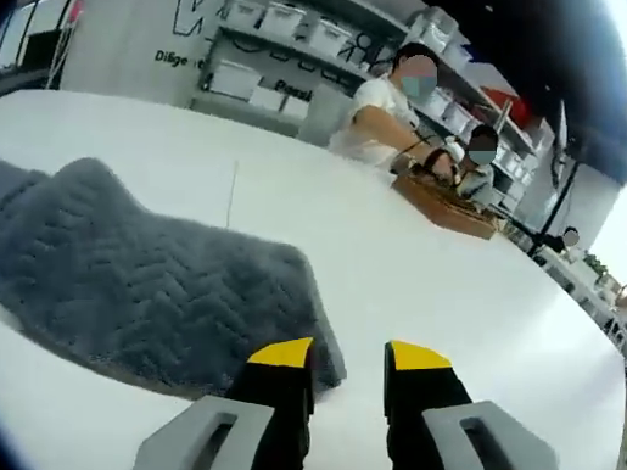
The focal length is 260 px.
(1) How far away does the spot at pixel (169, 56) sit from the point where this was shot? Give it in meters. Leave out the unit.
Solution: 1.703
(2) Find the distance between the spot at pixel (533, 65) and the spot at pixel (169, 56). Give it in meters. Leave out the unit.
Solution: 4.142
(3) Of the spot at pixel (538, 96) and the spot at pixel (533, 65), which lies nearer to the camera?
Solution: spot at pixel (533, 65)
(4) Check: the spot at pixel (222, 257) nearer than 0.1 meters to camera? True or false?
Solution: false
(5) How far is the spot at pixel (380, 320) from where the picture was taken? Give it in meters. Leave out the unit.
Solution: 0.227
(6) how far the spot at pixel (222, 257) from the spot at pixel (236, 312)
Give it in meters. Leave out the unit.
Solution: 0.058
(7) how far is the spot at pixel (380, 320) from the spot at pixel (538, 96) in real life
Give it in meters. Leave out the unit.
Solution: 4.503
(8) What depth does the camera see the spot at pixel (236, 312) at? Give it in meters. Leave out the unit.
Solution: 0.168
